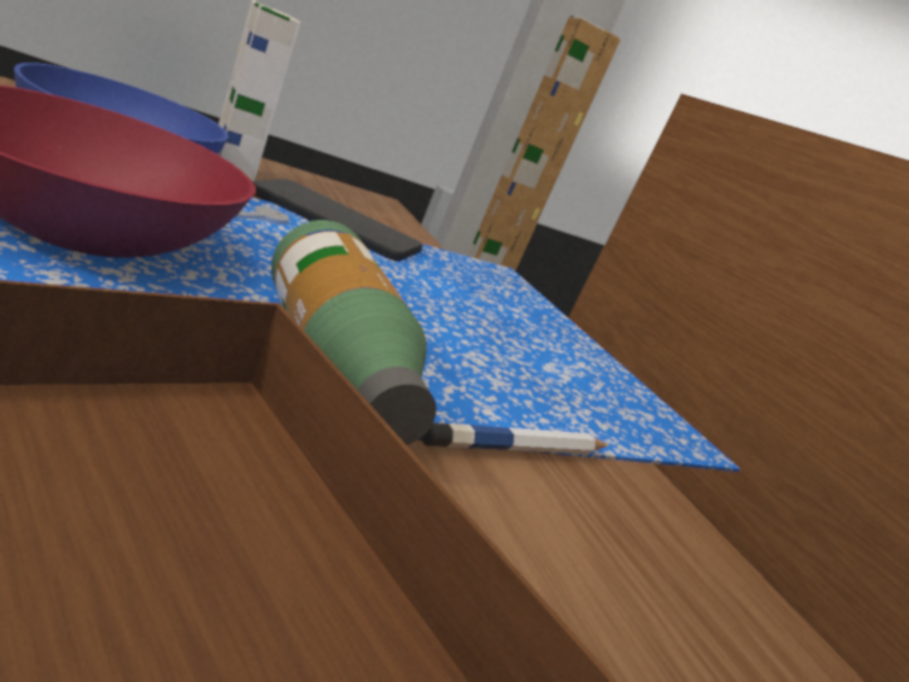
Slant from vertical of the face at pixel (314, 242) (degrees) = 53°
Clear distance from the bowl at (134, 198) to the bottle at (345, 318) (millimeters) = 26 millimetres
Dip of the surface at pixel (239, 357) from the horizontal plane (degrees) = 90°
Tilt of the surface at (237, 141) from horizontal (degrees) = 90°
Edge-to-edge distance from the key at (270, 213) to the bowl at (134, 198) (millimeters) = 62 millimetres
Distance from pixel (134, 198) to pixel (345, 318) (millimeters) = 113 millimetres
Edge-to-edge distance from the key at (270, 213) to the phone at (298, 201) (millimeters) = 23 millimetres
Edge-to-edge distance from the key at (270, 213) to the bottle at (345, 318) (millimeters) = 136 millimetres
